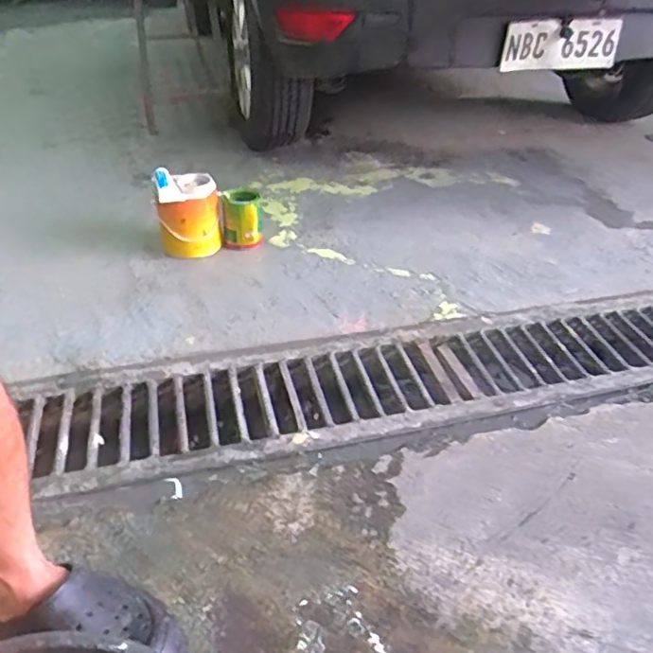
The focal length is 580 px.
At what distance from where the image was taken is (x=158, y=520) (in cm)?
86.8

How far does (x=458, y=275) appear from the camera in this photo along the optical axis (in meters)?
1.432

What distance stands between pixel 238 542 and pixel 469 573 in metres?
0.318

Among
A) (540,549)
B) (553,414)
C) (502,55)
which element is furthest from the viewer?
(502,55)

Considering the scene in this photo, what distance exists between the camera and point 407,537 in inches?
32.68

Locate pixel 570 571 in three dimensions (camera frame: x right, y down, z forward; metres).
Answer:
(0.327, 0.329, 0.783)

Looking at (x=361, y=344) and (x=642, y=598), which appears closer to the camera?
(x=642, y=598)

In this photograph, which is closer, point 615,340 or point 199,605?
point 199,605

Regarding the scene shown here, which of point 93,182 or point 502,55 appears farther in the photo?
point 93,182

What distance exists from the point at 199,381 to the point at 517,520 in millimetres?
625

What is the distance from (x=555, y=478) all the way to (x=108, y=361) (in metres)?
0.851

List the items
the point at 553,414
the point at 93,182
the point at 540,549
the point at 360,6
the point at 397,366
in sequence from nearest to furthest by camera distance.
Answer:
1. the point at 540,549
2. the point at 553,414
3. the point at 397,366
4. the point at 360,6
5. the point at 93,182

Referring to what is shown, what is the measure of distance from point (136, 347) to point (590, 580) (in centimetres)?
89.9

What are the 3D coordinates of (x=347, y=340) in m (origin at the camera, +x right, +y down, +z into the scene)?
(0.045, 0.029, 1.218)

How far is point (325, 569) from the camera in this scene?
78.7cm

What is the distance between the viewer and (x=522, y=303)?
1.337 m

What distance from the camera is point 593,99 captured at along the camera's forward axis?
8.372 ft

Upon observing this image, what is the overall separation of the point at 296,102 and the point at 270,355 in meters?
0.978

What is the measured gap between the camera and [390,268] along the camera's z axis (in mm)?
1442

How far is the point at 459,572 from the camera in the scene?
0.779 m

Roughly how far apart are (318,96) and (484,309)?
104.5 cm

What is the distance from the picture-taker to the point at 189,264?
1.439 metres

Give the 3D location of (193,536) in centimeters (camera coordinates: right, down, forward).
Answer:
(-19.1, 30.0, 83.5)
